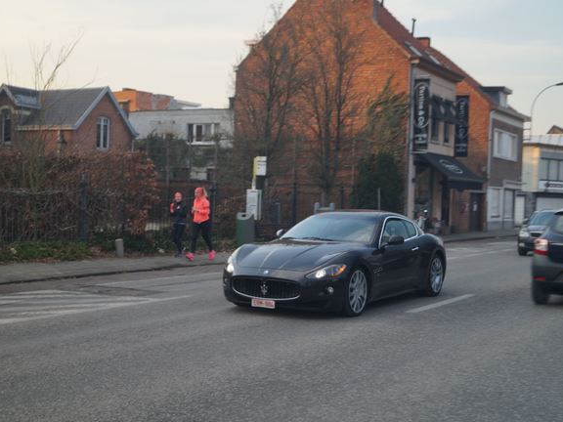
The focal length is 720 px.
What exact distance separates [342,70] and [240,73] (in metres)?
4.92

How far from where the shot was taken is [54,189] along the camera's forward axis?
17.5m

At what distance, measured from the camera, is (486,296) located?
11987 mm

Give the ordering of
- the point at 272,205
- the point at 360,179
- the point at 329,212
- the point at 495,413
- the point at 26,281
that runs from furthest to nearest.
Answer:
the point at 360,179 → the point at 272,205 → the point at 26,281 → the point at 329,212 → the point at 495,413

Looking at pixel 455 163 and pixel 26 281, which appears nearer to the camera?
pixel 26 281

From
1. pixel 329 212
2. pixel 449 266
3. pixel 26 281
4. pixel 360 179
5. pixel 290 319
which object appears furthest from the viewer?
pixel 360 179

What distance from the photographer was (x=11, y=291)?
12.1 m

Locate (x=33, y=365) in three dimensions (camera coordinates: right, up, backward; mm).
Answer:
(-2217, -1386, -6426)

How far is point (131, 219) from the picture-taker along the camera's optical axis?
1885 cm

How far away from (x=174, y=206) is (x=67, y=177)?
8.96ft

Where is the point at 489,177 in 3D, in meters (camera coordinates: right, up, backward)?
(12.87, 2.09, -44.66)

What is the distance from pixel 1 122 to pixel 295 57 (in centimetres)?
1770

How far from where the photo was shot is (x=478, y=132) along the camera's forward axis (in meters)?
44.4

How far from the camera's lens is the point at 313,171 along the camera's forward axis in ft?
99.4

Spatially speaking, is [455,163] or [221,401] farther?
[455,163]

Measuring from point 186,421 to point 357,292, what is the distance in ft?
16.0

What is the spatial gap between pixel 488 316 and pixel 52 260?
34.0ft

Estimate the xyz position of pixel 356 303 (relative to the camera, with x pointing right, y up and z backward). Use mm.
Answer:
(981, -1211, -9443)

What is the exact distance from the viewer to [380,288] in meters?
10.1

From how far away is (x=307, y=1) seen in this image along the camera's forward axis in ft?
109

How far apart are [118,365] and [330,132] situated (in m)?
24.6

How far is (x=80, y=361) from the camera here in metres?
6.60

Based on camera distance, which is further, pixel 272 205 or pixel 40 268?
pixel 272 205
